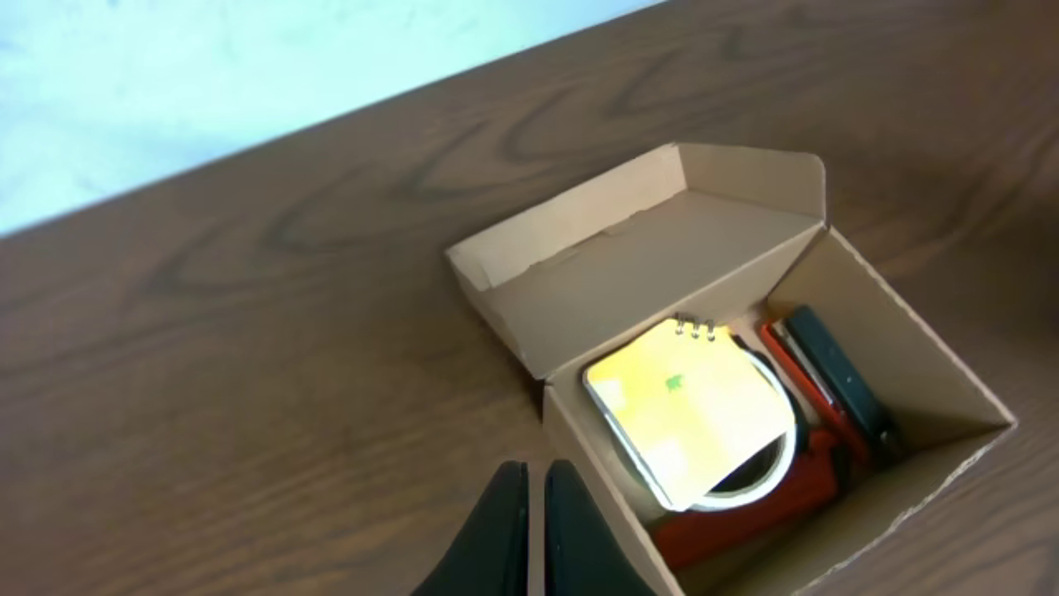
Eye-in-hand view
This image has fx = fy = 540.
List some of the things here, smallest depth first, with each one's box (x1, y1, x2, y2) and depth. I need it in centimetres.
1. yellow spiral notepad: [584, 320, 794, 510], 26.8 cm
2. white tape roll: [692, 353, 798, 512], 27.3 cm
3. red tool: [652, 429, 851, 570], 32.5 cm
4. dark green case: [784, 306, 900, 462], 32.8 cm
5. cardboard box: [448, 144, 1016, 594], 33.2 cm
6. red tool: [760, 321, 872, 467], 33.5 cm

